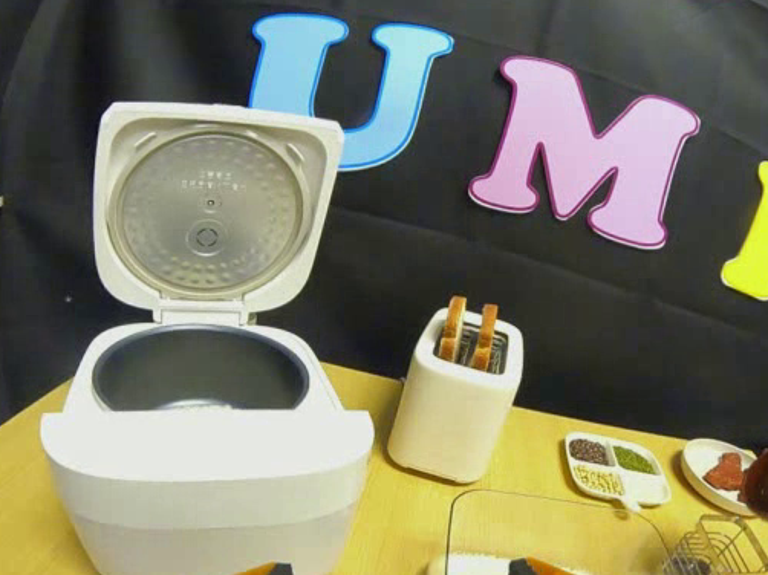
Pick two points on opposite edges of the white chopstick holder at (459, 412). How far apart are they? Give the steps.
Real size ≈ 11.9 cm
Opposite edges: (405, 375), (509, 406)
Size in the image = √((509 − 405)² + (406 − 375)²) = 109 px
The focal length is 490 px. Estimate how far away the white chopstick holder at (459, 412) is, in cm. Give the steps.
Depth = focal length × real size / size in the image = 490 × 11.9 / 109 = 53.5 cm
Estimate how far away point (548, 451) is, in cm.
66.4
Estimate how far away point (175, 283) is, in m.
0.475
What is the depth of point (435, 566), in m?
0.408
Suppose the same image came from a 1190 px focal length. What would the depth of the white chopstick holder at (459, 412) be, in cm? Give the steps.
Depth = focal length × real size / size in the image = 1190 × 11.9 / 109 = 129.9 cm
